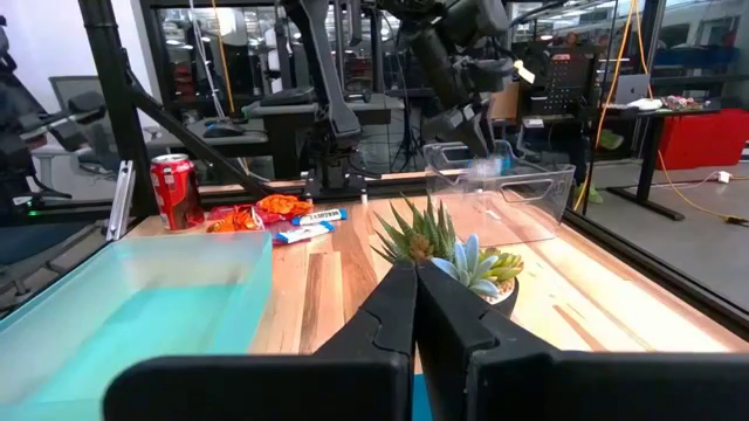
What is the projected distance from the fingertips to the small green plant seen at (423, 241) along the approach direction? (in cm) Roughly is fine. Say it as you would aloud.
twenty-one centimetres
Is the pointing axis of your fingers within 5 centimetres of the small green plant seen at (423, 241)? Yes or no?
no
